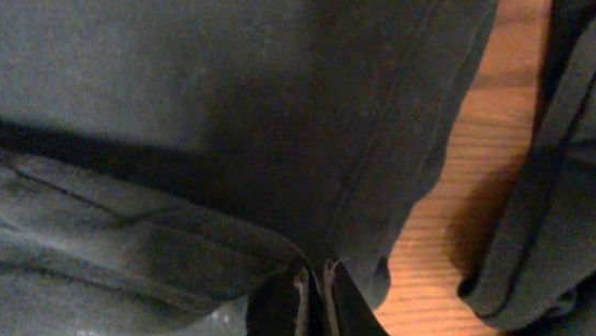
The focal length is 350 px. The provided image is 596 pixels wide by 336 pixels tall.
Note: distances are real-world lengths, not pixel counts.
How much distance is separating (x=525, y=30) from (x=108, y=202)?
0.173 metres

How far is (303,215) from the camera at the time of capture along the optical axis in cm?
12.7

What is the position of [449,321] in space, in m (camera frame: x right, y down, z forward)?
(0.067, 0.068, 0.154)

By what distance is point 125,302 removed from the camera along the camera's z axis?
0.394 ft

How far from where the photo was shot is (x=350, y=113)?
127 millimetres

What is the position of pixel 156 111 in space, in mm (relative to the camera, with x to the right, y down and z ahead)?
(-45, -18, 113)

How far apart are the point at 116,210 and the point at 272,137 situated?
5.5cm

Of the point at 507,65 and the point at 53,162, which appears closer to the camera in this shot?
the point at 53,162

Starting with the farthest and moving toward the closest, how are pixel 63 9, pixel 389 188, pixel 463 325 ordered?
pixel 463 325
pixel 389 188
pixel 63 9

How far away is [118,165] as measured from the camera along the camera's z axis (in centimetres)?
11.3

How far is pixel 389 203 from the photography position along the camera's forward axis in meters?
0.133

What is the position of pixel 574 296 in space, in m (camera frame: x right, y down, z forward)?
(0.115, 0.053, 0.141)

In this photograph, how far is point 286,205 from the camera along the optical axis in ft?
0.412

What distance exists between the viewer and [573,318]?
141mm

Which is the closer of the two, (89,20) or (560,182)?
(89,20)

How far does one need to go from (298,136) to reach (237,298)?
0.061m

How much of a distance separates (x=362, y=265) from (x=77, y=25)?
0.404 ft

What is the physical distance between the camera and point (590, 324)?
140 mm

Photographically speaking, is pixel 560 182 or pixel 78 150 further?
pixel 560 182

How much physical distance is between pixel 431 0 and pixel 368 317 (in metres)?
0.116

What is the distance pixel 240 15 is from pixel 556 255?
0.467 ft

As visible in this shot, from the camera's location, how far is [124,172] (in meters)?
0.113

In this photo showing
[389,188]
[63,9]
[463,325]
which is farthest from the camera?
[463,325]
